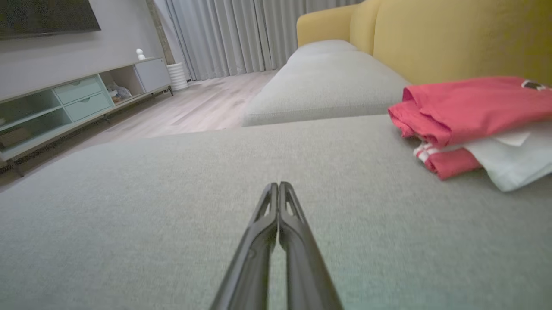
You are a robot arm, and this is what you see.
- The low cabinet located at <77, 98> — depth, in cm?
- Looks like 167.2 cm.
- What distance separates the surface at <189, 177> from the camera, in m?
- I'd say 0.285 m.
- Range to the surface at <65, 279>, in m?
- 0.190 m or so.
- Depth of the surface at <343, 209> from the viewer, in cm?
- Close to 20.1 cm.
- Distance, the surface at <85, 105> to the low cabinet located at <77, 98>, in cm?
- They're about 7.5 cm apart.
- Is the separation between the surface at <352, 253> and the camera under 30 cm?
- Yes
